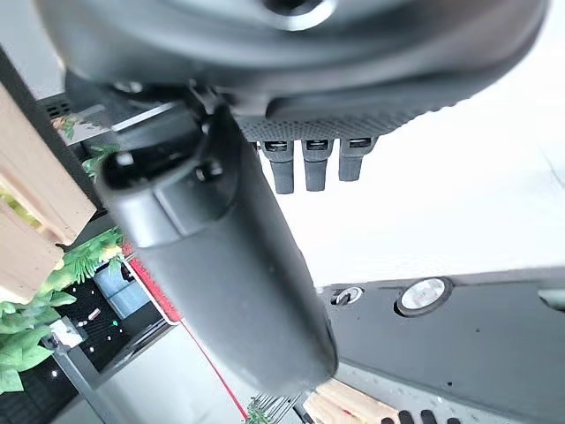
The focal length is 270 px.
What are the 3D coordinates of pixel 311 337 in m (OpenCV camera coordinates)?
(0.011, 0.039, 0.089)

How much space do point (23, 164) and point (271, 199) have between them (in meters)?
0.287

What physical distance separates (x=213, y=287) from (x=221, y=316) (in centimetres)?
1.1

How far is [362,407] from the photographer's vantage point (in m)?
0.798

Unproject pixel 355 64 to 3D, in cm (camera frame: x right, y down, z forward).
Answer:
(1.4, -2.9, 4.9)

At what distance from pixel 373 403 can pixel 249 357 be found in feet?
2.989

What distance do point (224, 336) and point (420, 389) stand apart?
2.341 ft

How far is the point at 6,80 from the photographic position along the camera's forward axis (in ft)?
0.693

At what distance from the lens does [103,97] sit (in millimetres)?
54

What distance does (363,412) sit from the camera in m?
0.783

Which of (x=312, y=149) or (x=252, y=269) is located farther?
(x=312, y=149)

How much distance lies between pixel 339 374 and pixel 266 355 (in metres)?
0.941

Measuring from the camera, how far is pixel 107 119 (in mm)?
55

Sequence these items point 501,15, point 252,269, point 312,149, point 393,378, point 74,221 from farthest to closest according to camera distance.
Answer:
point 393,378
point 74,221
point 312,149
point 252,269
point 501,15

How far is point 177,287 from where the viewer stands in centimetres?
6.1

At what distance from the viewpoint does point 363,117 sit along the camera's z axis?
0.069 metres

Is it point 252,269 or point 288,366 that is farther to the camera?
point 288,366

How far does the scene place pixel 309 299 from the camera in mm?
85

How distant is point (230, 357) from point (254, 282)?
0.101 ft

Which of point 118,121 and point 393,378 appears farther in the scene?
point 393,378

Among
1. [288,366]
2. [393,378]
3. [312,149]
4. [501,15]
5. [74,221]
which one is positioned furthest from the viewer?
[393,378]

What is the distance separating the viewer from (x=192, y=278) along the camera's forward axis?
6.0 cm

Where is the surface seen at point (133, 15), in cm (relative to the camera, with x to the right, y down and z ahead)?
(-2.4, -3.3, 4.3)
